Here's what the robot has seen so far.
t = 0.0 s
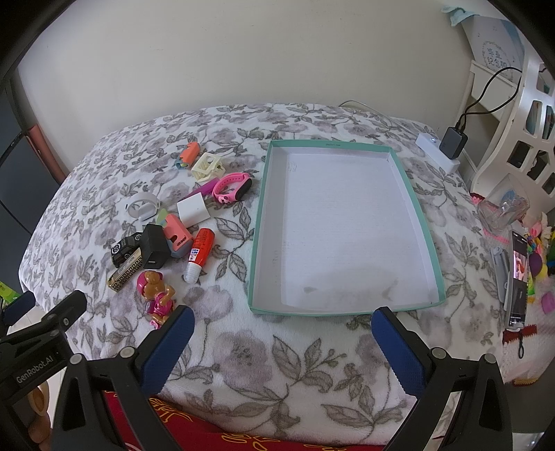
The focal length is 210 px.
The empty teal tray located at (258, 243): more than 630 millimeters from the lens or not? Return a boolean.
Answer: False
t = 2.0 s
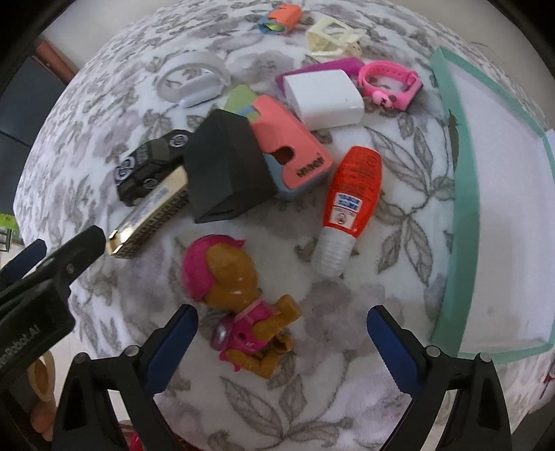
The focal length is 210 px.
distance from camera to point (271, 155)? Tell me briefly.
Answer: Point (271, 155) appears at a camera distance of 111 millimeters.
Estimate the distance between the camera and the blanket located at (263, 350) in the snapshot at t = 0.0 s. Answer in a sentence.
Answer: As far as I can tell, the blanket located at (263, 350) in the snapshot at t = 0.0 s is 212 millimeters from the camera.
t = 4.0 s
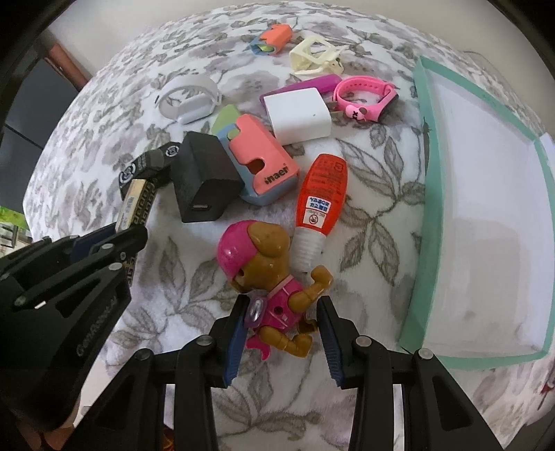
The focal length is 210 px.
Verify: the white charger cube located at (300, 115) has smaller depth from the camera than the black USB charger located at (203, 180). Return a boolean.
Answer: False
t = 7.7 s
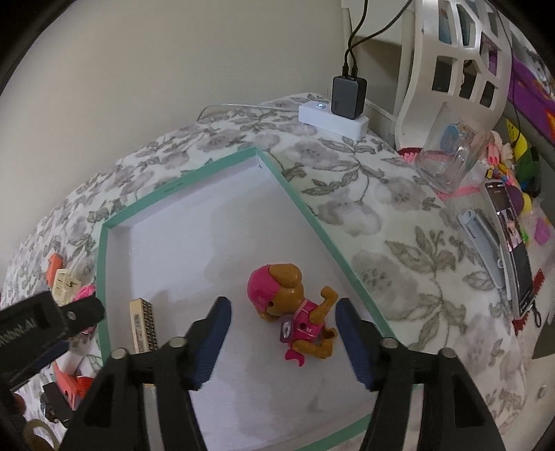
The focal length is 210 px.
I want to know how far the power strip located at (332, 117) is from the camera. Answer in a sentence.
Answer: The camera is separated from the power strip located at (332, 117) by 288 millimeters.
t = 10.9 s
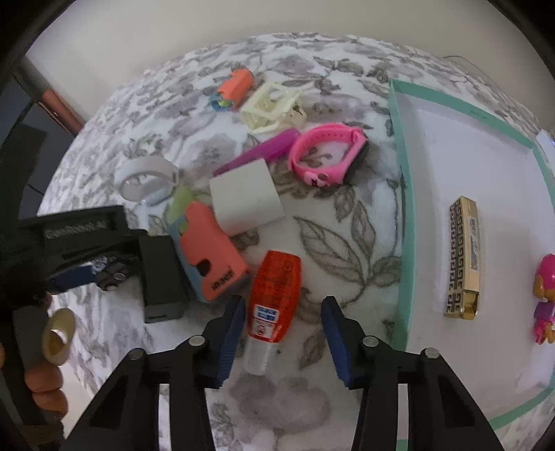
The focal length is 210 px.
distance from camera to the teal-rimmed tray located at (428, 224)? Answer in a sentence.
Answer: The teal-rimmed tray located at (428, 224) has a depth from the camera of 125 millimeters.
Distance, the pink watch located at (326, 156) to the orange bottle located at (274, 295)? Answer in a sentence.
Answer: The orange bottle located at (274, 295) lies at a distance from the pink watch located at (326, 156) of about 116 millimeters.
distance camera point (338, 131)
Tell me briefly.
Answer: Point (338, 131) appears at a camera distance of 150 millimeters.
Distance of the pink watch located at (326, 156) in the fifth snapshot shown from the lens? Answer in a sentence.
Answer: The camera is separated from the pink watch located at (326, 156) in the fifth snapshot shown by 159 millimeters.
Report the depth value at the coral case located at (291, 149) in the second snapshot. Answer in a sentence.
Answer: From the lens, the coral case located at (291, 149) in the second snapshot is about 111 millimeters away.
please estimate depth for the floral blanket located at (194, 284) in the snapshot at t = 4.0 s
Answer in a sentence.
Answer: The floral blanket located at (194, 284) in the snapshot at t = 4.0 s has a depth from the camera of 141 millimeters.
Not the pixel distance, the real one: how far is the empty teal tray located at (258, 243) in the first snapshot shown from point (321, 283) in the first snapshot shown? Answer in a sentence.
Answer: Going straight from the empty teal tray located at (258, 243) in the first snapshot shown to point (321, 283) in the first snapshot shown covers 95 millimeters.
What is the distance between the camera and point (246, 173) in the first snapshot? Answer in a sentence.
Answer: The camera sees point (246, 173) in the first snapshot at a depth of 332 millimeters.
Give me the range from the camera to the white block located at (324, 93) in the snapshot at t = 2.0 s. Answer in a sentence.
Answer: The estimated depth of the white block located at (324, 93) in the snapshot at t = 2.0 s from the camera is 106 millimeters.
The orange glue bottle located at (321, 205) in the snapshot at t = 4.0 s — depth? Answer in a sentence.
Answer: Relative to the camera, the orange glue bottle located at (321, 205) in the snapshot at t = 4.0 s sits at a depth of 122 millimeters.
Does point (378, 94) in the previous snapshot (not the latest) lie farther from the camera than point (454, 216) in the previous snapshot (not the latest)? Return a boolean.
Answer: True
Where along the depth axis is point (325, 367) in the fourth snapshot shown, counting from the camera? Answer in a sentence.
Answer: Point (325, 367) in the fourth snapshot shown lies at roughly 141 millimeters from the camera.
